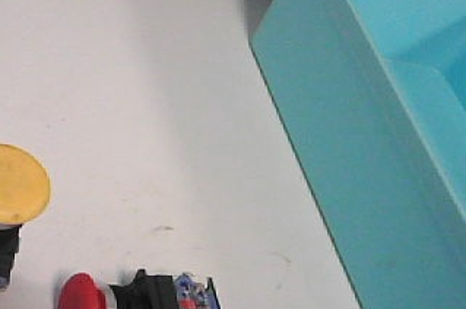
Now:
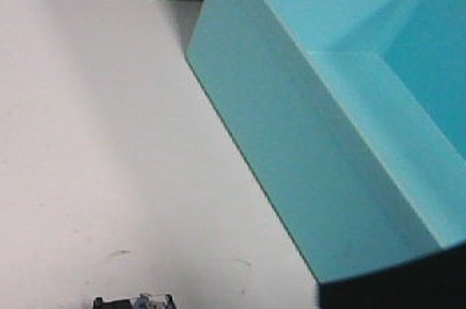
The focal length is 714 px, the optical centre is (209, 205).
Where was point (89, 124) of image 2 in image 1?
[149, 95]
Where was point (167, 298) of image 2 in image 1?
[207, 280]
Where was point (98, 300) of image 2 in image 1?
[141, 272]
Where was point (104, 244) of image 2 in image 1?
[149, 217]
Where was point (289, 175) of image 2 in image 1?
[342, 177]
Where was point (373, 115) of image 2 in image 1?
[427, 131]
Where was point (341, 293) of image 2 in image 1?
moved
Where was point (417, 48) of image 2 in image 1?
out of view
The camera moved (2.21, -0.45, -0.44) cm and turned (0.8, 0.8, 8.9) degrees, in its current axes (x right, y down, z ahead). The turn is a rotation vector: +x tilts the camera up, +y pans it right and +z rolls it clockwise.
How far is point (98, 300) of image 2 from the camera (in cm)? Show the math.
In image 1: (141, 272)
Lens distortion: small
Corrected for the turn = (141, 272) rotated by (-0.8, -0.8, -8.9) degrees = (143, 293)
Parallax in x = 143 − 98 = 45 px
Pixels from centre = 143 − 209 = -66 px
Depth = (focal length × move right − pixels from centre × move ahead) / parallax = (714 × 2.21 − (-66) × (-0.44)) / 45 = (1577.94 − 29.04) / 45 = 1548.9 / 45 = 34.4 cm
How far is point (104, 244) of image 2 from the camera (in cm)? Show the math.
In image 1: (149, 217)
Lens distortion: small
Corrected for the turn = (149, 217) rotated by (-0.8, -0.8, -8.9) degrees = (142, 237)
Parallax in x = 142 − 104 = 38 px
Pixels from centre = 142 − 209 = -67 px
Depth = (focal length × move right − pixels from centre × move ahead) / parallax = (714 × 2.21 − (-67) × (-0.44)) / 38 = (1577.94 − 29.48) / 38 = 1548.46 / 38 = 40.7 cm
